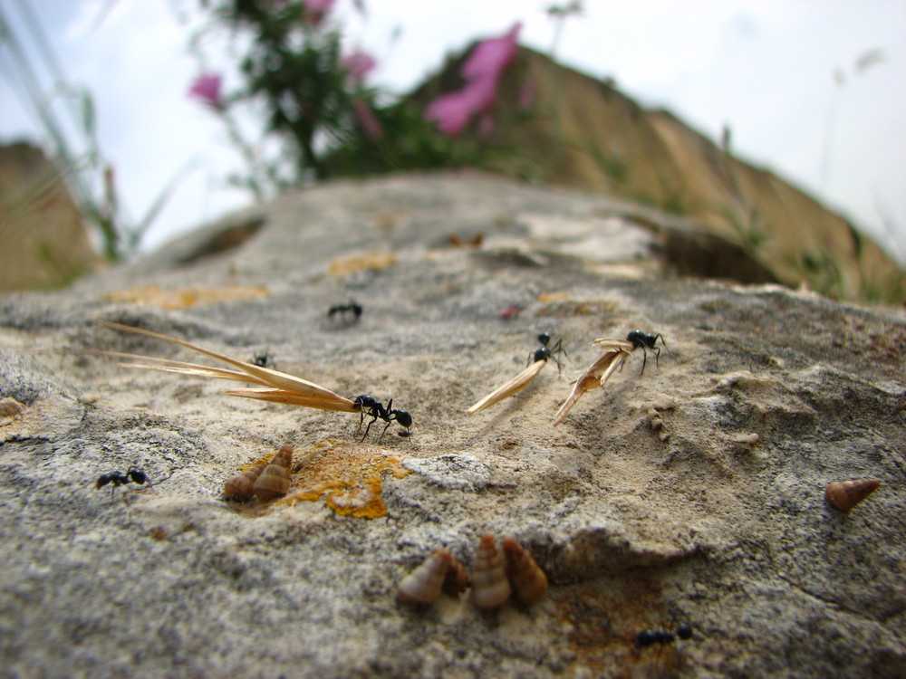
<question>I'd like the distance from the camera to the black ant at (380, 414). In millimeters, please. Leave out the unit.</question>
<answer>102</answer>
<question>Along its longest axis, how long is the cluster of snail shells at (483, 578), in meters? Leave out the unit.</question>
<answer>0.015</answer>
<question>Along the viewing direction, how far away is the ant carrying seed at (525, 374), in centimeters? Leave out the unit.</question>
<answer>10.8</answer>
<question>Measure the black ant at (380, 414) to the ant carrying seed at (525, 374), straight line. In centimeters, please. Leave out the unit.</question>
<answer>2.2</answer>
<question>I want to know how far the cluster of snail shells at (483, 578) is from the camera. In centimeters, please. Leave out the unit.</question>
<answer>7.4</answer>
